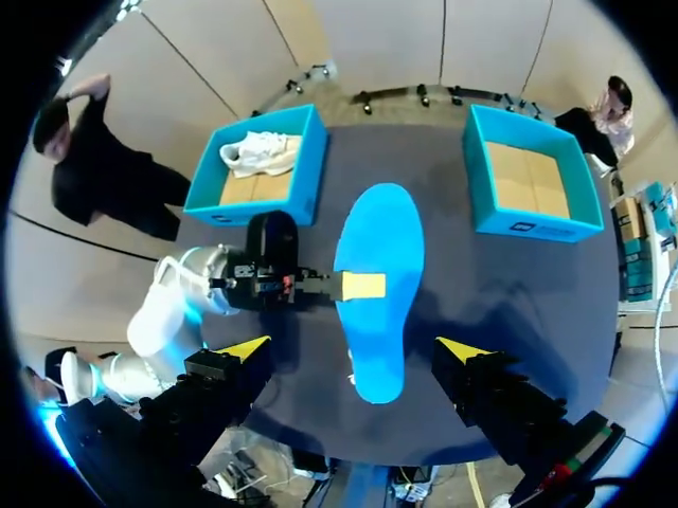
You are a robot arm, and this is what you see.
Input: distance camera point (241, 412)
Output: 6.4 cm.
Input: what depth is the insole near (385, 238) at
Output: 21.4 cm.
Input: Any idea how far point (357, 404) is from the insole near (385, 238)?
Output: 44.8 cm.
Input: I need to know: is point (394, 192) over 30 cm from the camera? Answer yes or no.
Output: No.
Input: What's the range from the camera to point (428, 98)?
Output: 145.8 cm.
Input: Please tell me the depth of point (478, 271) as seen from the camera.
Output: 46.8 cm.
